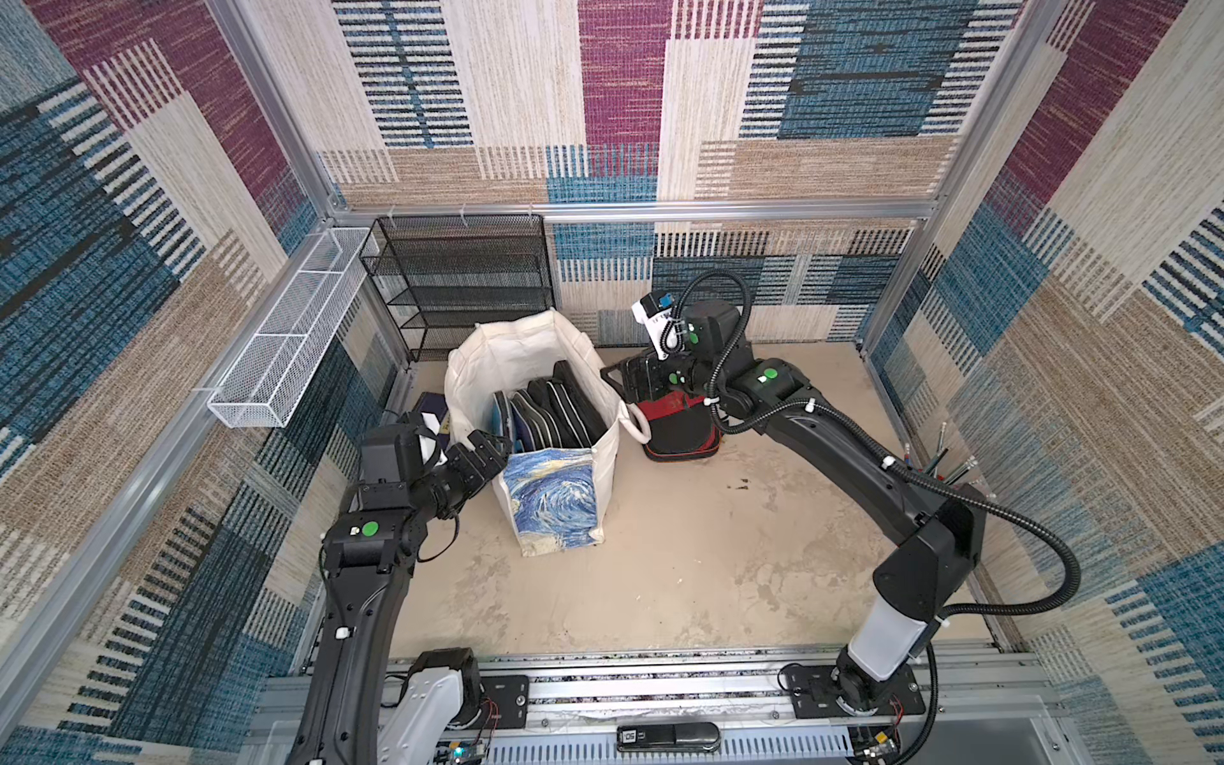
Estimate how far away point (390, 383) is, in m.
1.222
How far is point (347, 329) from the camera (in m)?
1.026
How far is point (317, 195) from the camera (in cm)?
90.7
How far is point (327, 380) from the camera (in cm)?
94.7
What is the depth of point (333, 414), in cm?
96.6
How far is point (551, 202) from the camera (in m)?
0.959
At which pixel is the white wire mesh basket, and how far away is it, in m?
(271, 377), 0.725 m
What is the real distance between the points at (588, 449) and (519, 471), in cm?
11.1
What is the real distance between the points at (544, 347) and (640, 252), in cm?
31.5
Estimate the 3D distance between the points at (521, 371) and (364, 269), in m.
0.336
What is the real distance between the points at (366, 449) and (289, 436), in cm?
43.5
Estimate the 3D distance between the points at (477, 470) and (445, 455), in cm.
4.9
